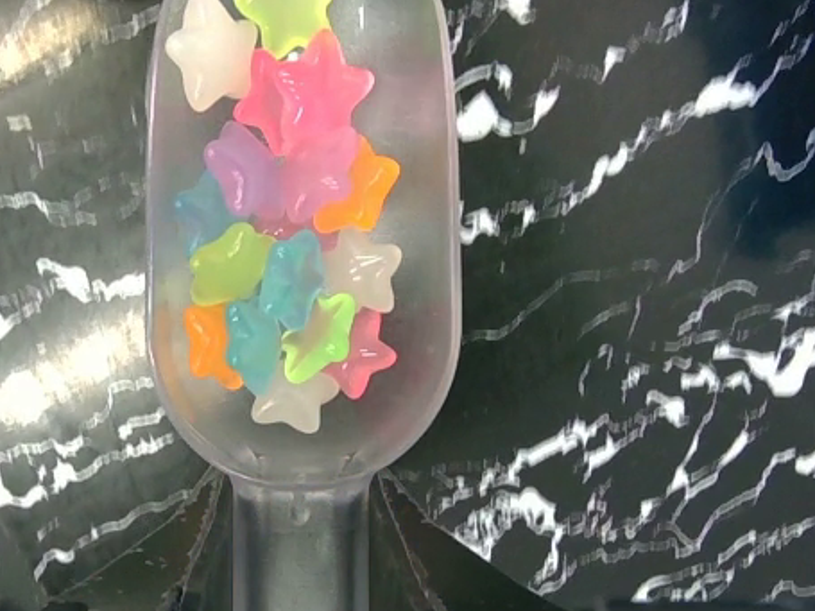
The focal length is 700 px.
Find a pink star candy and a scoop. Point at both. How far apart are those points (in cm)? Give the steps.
Pink star candy: at (323, 88), depth ≈ 11.5 cm
Scoop: at (262, 192), depth ≈ 11.5 cm
Gap across the image ≈ 2.0 cm
Depth gap = 11.5 − 11.5 = 0.0 cm
Total distance = √(gap across the image² + depth gap²) = √(2.0² + 0.0²) = 2.0 cm
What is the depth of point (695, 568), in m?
0.34
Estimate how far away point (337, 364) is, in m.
0.12
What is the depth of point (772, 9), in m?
0.29
